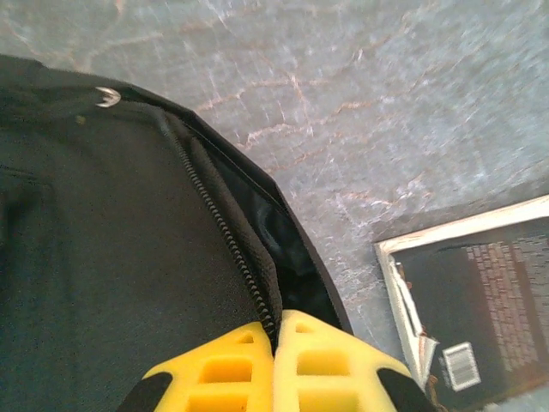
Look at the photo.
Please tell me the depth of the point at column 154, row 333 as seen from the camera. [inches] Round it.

7

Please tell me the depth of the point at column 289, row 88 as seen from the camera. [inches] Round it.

11

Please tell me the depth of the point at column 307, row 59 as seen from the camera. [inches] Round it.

11

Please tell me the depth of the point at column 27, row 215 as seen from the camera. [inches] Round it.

7

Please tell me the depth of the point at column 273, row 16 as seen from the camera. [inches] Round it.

11

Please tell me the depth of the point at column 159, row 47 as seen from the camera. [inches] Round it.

11

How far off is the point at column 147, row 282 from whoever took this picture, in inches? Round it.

7

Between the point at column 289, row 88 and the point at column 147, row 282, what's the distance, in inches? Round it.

7

